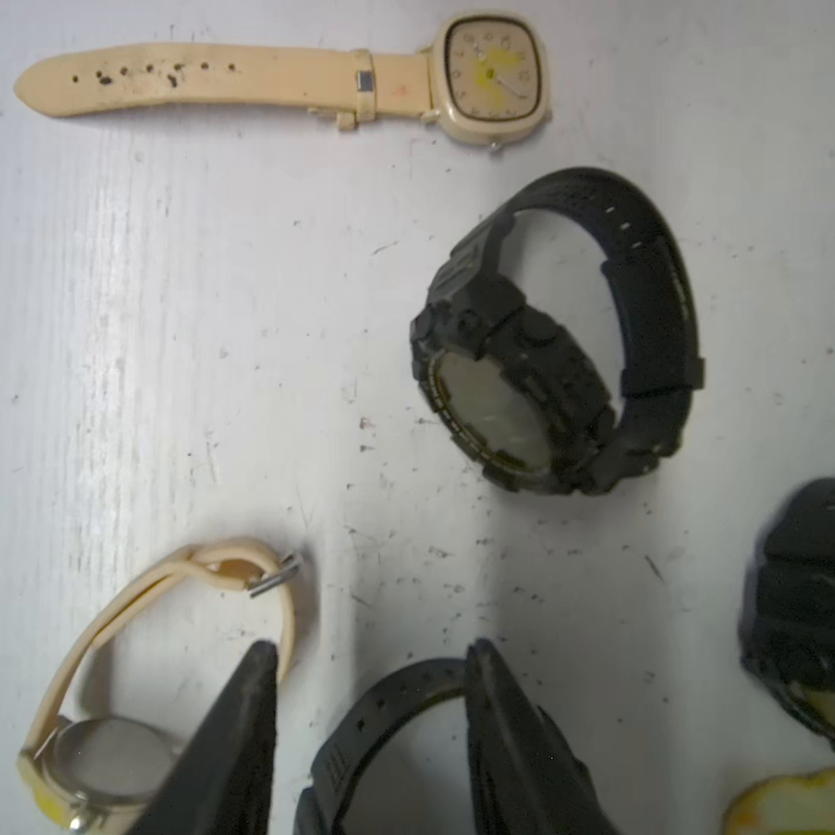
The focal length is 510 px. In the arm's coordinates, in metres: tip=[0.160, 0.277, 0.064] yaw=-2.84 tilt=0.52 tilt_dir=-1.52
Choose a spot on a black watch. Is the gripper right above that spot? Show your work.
Black watch: at (510, 383)
Going straight down, the gripper lands at: (348, 570)
Gap right in the picture ≈ 0.030 m
Gap up in the picture ≈ 0.050 m
Picture right, in the arm's axes = (cos(yaw), sin(yaw)) = (cos(-2.84), sin(-2.84)) = (-0.955, -0.297)
Picture up, in the arm's axes = (-sin(yaw), cos(yaw)) = (0.297, -0.955)
Move = gap right * picture right + gap up * picture up = 0.030 * (-0.955, -0.297) + 0.050 * (0.297, -0.955) = (-0.014, -0.057) m
New position = tip + move = (0.160, 0.277) + (-0.014, -0.057) = (0.146, 0.220) m
Length of the move = sqrt((-0.014)^2 + (-0.057)^2) = 0.059 m
Lined up (within 0.02 m)? 0.059 >= 0.02, so no
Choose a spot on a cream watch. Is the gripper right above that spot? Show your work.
Cream watch: at (469, 85)
Going straight down, the gripper lands at: (348, 570)
Gap right in the picture ≈ 0.032 m
Gap up in the picture ≈ 0.130 m
Picture right, in the arm's axes = (cos(yaw), sin(yaw)) = (cos(-2.84), sin(-2.84)) = (-0.955, -0.297)
Picture up, in the arm's axes = (-sin(yaw), cos(yaw)) = (0.297, -0.955)
Move = gap right * picture right + gap up * picture up = 0.032 * (-0.955, -0.297) + 0.130 * (0.297, -0.955) = (0.008, -0.134) m
New position = tip + move = (0.160, 0.277) + (0.008, -0.134) = (0.168, 0.143) m
Length of the move = sqrt(0.008^2 + (-0.134)^2) = 0.134 m
Lined up (within 0.02 m)? 0.134 >= 0.02, so no
